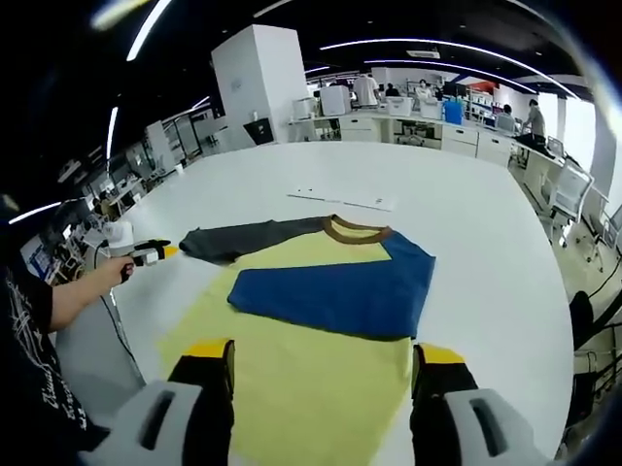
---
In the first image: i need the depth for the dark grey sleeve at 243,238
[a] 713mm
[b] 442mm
[b] 442mm
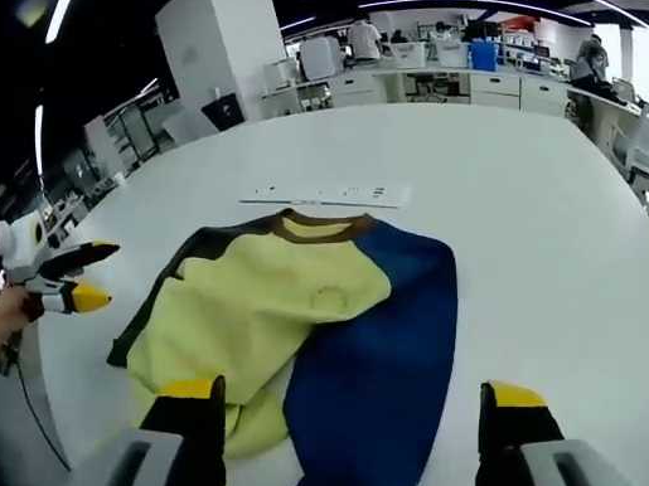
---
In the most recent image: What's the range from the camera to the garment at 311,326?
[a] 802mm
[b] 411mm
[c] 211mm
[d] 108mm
[c] 211mm
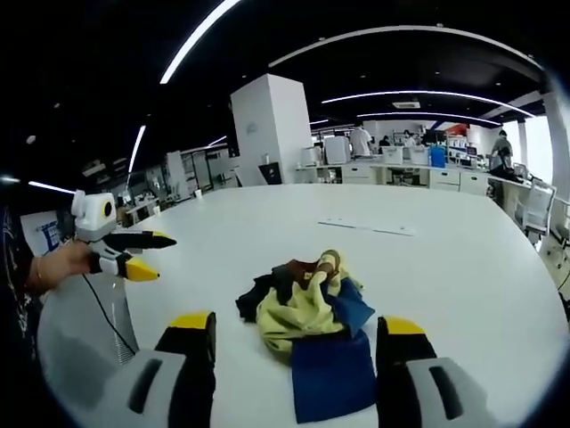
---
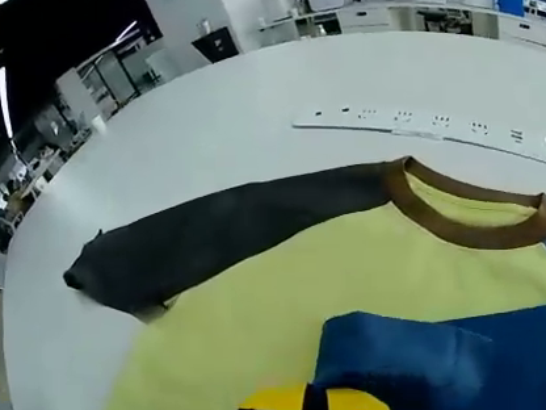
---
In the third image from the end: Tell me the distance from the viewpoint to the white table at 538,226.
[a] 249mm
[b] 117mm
[a] 249mm
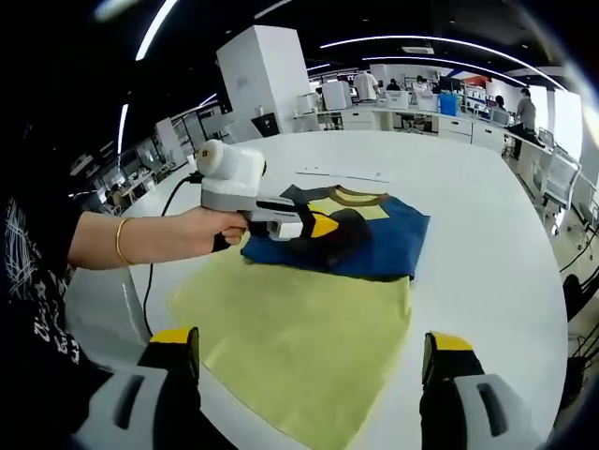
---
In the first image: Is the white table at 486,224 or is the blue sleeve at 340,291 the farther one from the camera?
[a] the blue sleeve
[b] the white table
[b] the white table
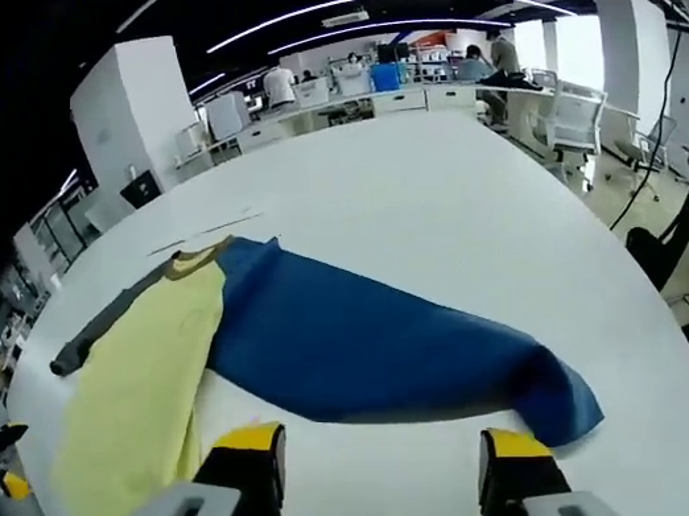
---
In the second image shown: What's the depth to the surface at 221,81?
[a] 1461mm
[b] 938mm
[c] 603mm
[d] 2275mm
[d] 2275mm
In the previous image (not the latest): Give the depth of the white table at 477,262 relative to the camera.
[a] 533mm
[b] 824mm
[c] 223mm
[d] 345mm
[c] 223mm
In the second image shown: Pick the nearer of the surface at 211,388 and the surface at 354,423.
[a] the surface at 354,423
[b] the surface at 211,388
[b] the surface at 211,388
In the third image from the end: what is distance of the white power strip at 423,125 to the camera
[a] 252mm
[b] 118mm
[a] 252mm
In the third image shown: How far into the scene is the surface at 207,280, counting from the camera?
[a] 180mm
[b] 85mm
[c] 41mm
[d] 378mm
[d] 378mm
